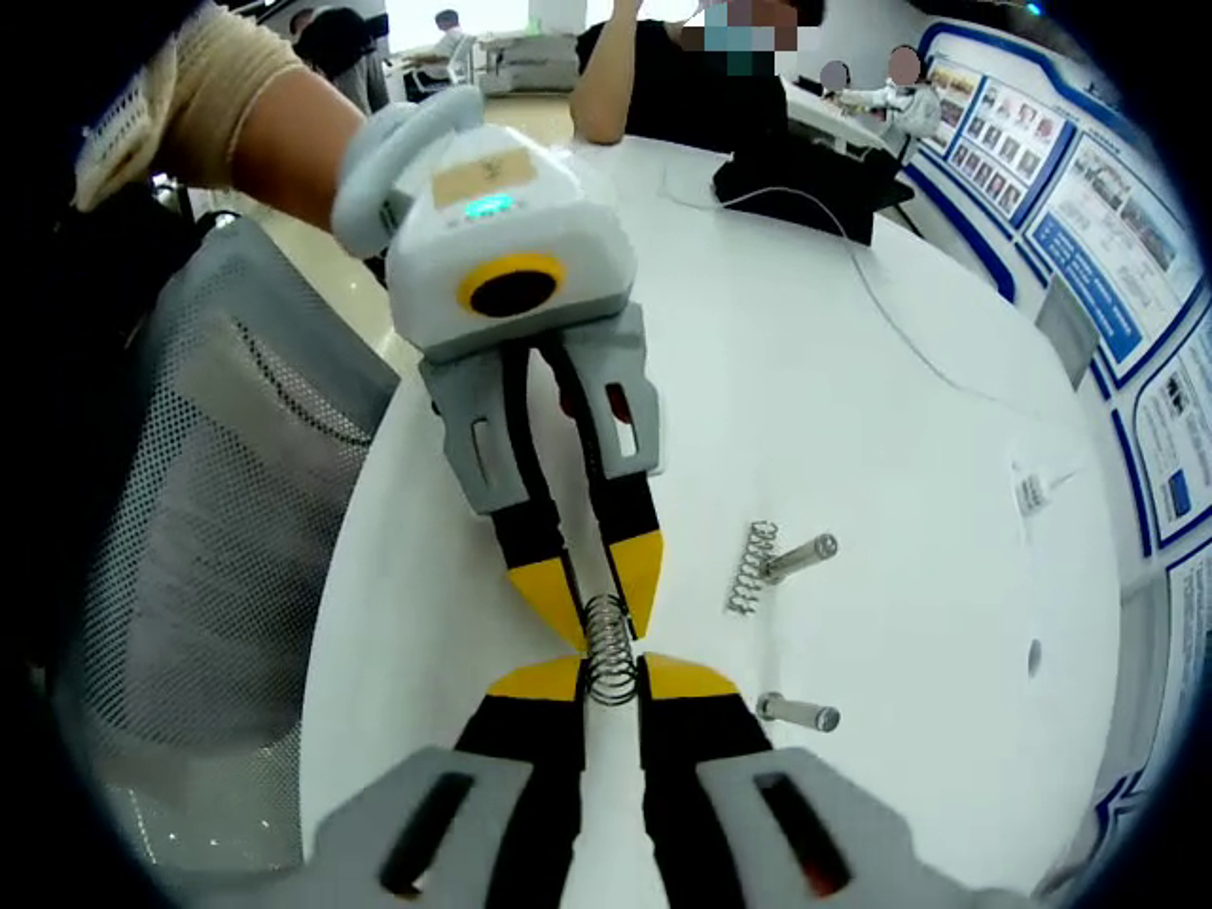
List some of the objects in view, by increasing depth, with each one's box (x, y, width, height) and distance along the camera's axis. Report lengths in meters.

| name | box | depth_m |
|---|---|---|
| silver metal pin | [756, 691, 85, 42] | 0.126 |
| silver metal pin | [761, 534, 78, 49] | 0.156 |
| black bag | [714, 136, 199, 110] | 0.343 |

